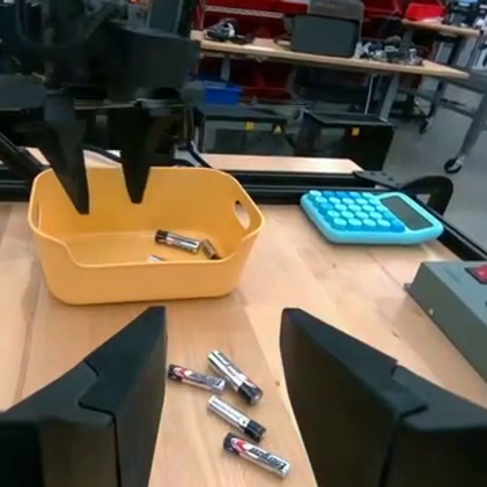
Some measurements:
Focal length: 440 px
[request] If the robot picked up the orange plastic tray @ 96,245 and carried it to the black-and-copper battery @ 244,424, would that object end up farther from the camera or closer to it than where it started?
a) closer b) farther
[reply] a
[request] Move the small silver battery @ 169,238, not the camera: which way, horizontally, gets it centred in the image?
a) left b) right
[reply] b
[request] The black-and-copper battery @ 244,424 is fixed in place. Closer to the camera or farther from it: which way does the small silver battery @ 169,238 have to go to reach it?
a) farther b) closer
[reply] b
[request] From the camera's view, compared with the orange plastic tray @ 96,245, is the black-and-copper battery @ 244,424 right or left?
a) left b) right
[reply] b
